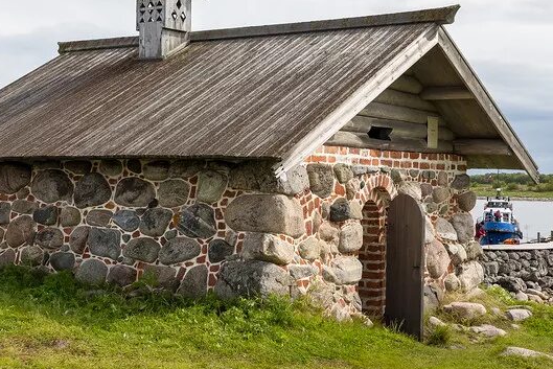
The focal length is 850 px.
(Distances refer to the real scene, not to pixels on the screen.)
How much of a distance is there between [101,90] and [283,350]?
729 cm

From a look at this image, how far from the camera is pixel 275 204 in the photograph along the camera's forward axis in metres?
11.1

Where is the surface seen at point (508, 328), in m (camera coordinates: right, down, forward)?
(3.76, 2.34, 13.72)

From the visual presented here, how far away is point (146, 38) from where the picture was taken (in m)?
16.6

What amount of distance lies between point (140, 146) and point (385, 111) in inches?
156

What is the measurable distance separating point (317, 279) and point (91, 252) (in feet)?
11.7

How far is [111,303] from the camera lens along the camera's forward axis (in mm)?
11932

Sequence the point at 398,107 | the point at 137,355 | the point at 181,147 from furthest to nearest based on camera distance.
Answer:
the point at 398,107
the point at 181,147
the point at 137,355

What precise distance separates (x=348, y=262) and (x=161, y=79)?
4978mm

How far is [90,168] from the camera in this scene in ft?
43.3

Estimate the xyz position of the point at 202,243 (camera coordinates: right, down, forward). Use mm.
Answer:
(-1013, 801, 11836)

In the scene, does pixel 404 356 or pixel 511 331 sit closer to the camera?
pixel 404 356

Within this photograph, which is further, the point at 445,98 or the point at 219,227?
the point at 445,98

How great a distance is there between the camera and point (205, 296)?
11.5 m

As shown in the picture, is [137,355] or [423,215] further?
[423,215]

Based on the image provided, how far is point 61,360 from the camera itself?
9.38m

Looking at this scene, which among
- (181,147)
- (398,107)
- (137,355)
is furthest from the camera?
(398,107)

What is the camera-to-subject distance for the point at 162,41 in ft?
53.8

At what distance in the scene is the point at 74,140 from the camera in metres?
13.1

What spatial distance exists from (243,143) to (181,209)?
5.40 ft

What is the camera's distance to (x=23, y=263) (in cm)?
1382

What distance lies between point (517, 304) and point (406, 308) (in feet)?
13.2

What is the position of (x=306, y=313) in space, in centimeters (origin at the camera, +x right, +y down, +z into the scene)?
(40, 166, 1108)
